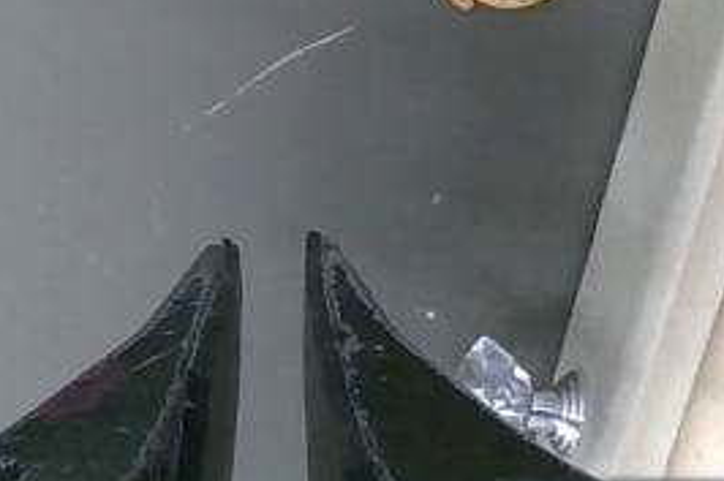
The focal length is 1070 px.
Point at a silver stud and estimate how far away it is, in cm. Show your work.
Location: (523, 395)
Edge pixels: (469, 348), (580, 426)
Span in the image = √((580 - 469)² + (426 - 348)²) = 136 px
Physical span ≈ 2.2 cm
Depth = focal length · physical span / span in the image = 1070 · 2.2 / 136 = 17.3 cm
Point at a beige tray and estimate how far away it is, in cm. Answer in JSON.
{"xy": [711, 148], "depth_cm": 15.3}
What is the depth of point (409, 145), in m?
0.173
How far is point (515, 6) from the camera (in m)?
0.166
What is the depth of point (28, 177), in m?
0.176
